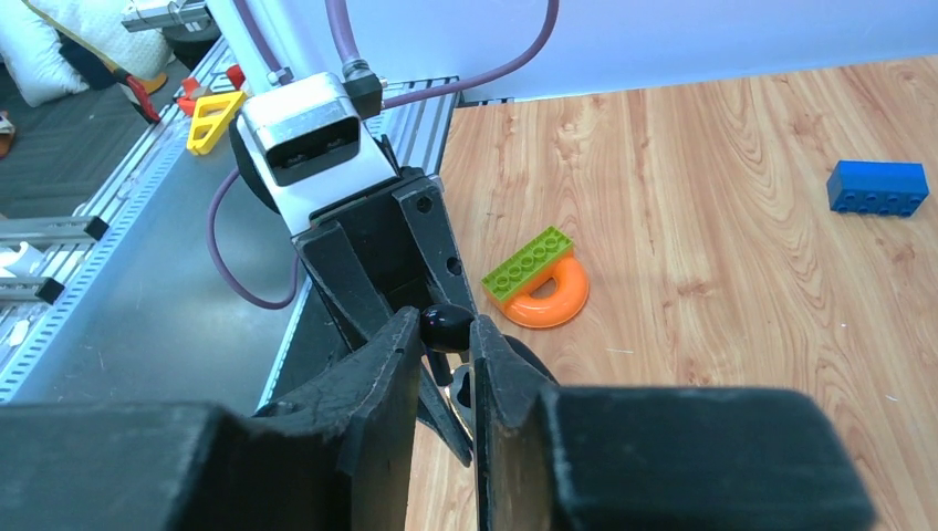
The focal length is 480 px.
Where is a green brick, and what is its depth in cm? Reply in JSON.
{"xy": [552, 243], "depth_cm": 47.4}
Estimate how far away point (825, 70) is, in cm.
58.1
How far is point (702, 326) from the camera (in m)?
0.425
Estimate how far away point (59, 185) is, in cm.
243.8
